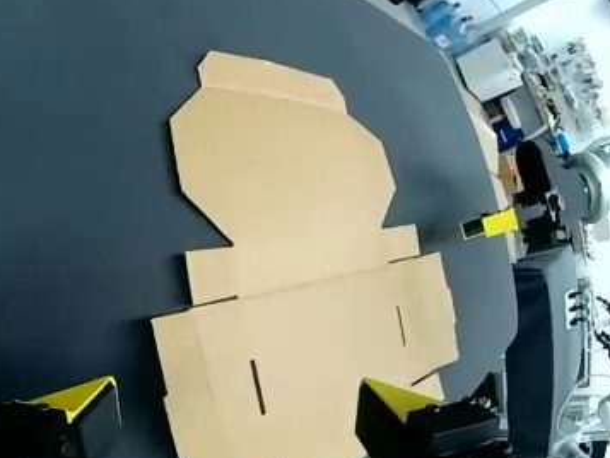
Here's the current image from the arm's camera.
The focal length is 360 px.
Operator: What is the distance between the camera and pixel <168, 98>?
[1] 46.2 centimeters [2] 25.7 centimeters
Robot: [2] 25.7 centimeters
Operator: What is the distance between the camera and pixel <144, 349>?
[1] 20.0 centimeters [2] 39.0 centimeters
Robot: [1] 20.0 centimeters
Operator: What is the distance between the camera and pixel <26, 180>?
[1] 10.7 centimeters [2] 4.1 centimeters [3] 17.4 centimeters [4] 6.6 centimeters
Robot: [3] 17.4 centimeters
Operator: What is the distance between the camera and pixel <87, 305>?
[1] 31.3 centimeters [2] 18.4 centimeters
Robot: [2] 18.4 centimeters
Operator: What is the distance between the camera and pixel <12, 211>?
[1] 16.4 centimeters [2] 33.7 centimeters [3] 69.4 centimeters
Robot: [1] 16.4 centimeters
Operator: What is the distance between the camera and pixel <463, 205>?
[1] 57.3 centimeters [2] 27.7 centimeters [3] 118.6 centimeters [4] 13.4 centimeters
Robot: [1] 57.3 centimeters
